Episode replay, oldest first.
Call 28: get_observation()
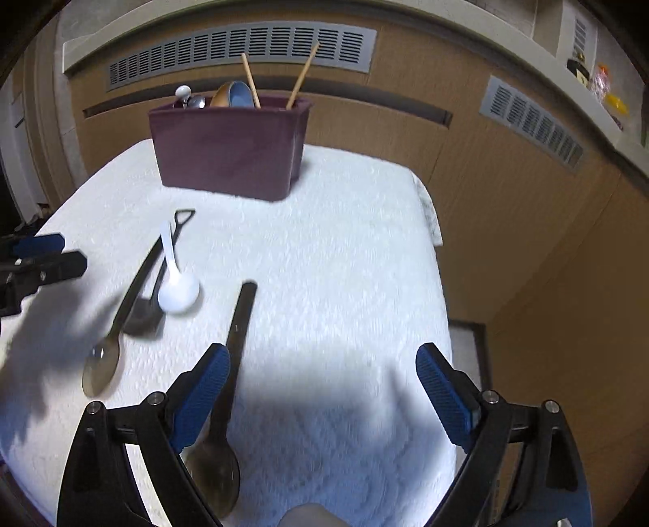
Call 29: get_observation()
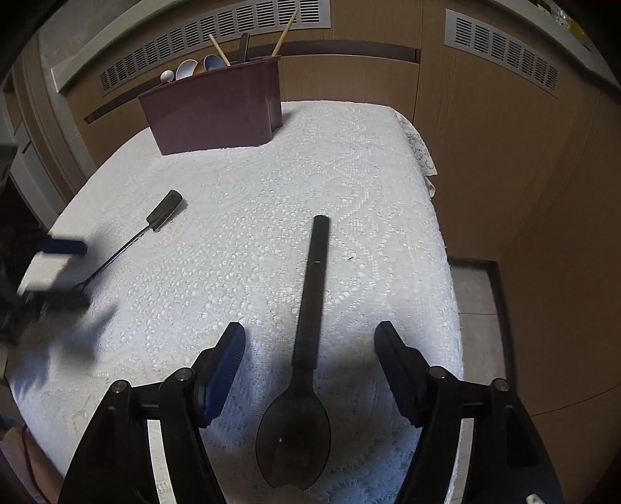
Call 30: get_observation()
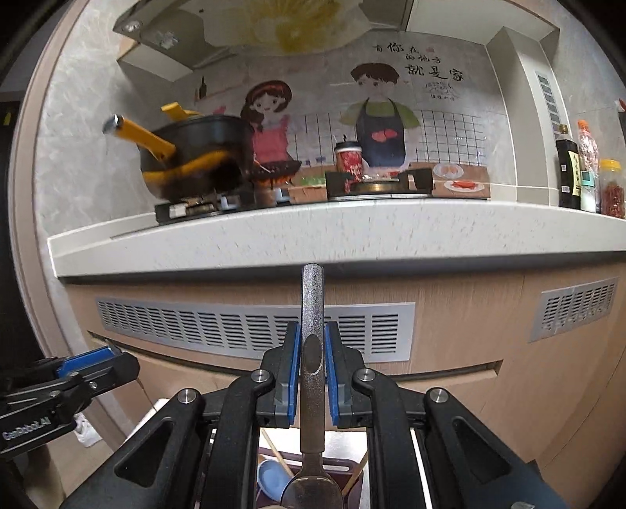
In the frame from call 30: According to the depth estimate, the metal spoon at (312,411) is 10.3cm from the camera.
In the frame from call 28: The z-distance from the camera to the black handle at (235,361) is 14.9cm.
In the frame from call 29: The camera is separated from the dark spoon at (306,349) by 11.5cm.
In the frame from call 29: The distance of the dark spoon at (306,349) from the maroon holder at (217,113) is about 26.1cm.
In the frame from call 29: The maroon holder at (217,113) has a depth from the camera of 22.1cm.
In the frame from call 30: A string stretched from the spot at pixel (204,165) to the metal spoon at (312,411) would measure 49.2cm.
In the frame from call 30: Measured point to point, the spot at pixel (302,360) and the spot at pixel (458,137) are 87.5cm apart.
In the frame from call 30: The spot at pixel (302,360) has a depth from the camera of 10.8cm.
